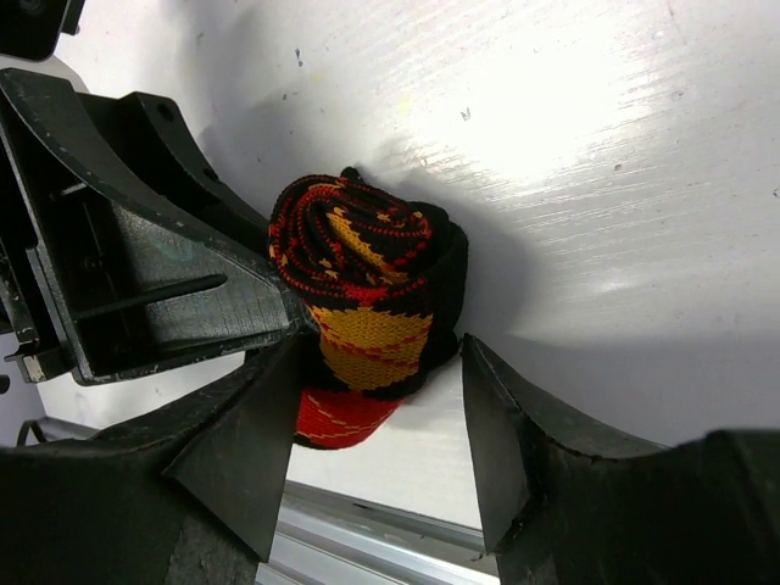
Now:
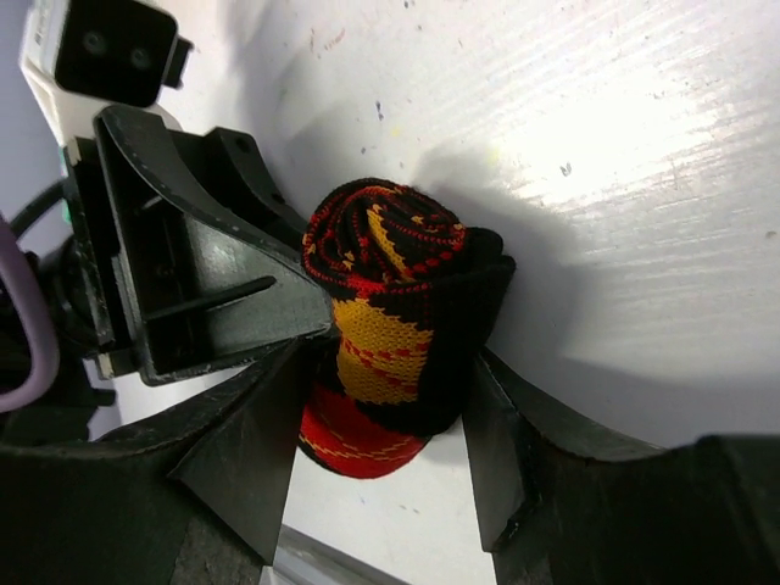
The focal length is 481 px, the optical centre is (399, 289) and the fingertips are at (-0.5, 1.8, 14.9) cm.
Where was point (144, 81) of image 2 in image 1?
[36, 26]
